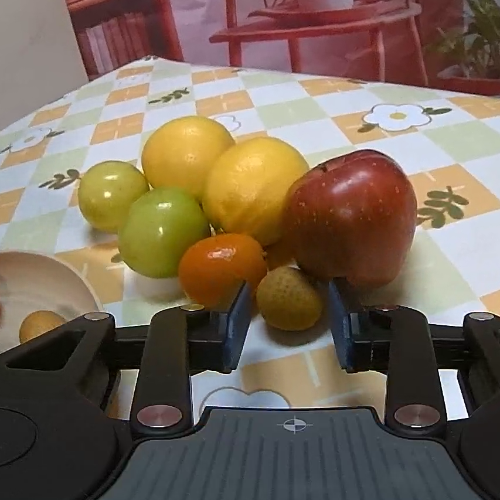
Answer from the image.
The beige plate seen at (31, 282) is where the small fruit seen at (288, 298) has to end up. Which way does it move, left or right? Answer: Left
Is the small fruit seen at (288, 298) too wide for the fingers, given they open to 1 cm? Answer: Yes
